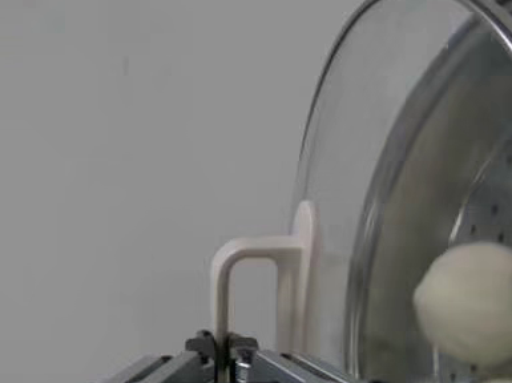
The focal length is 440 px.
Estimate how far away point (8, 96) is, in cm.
50.1
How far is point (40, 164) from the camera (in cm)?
50.9
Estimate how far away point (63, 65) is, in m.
0.495
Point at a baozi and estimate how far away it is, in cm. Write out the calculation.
Pixel: (474, 303)
Edges: (449, 356), (504, 246)
Apparent size = sqrt((504 - 449)**2 + (356 - 246)**2) = 123 px
Real size ~ 7.5 cm
Depth = focal length * real size / apparent size = 440 * 7.5 / 123 = 26.8 cm
